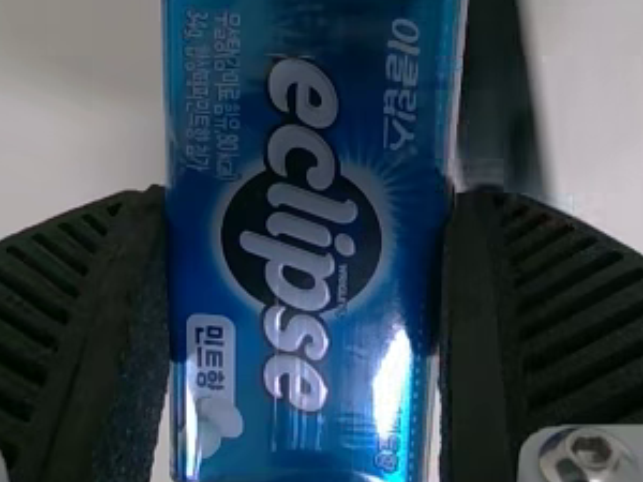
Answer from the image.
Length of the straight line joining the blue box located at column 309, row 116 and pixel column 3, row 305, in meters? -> 0.04 meters
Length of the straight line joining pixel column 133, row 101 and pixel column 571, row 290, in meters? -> 0.10 meters
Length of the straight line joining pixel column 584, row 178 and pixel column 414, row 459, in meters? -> 0.08 meters
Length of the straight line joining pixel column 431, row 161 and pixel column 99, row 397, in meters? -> 0.05 meters
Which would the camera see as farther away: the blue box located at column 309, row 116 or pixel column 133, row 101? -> pixel column 133, row 101
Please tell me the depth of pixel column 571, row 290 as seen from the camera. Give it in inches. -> 4 inches
